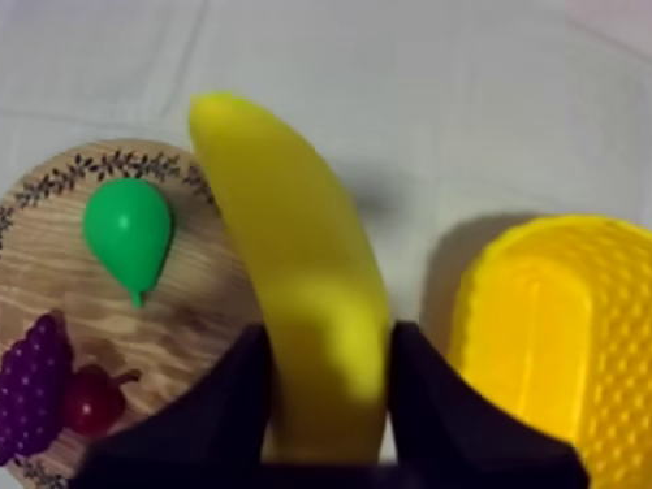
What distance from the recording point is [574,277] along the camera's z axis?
37.9 cm

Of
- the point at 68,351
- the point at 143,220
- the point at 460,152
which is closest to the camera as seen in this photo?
the point at 143,220

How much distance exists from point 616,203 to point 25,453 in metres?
0.527

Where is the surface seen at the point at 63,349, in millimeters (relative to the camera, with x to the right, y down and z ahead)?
(-198, 78, 338)

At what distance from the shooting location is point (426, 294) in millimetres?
375

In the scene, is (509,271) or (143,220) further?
(509,271)

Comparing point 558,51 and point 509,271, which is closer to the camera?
point 509,271

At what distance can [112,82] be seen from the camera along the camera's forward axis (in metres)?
0.378

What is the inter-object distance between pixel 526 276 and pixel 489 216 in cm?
5.6

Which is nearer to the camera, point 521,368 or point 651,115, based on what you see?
point 521,368

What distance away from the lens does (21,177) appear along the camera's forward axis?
364mm

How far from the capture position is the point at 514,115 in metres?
0.398

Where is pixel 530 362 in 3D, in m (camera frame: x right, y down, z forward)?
(0.162, 0.094, 0.372)

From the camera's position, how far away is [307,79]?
0.388 metres

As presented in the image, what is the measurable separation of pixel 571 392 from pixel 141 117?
1.366 feet

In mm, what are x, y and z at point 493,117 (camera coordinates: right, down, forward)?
(139, -106, 396)

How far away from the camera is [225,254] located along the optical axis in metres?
0.361

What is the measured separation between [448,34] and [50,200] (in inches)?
14.14

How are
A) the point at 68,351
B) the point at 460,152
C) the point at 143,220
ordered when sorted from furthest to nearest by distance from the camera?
the point at 460,152, the point at 68,351, the point at 143,220

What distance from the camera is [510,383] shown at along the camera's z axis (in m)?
0.369

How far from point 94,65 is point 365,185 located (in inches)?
9.88

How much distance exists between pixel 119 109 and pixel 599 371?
44.8 cm

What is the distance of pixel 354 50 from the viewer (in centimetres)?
39.4
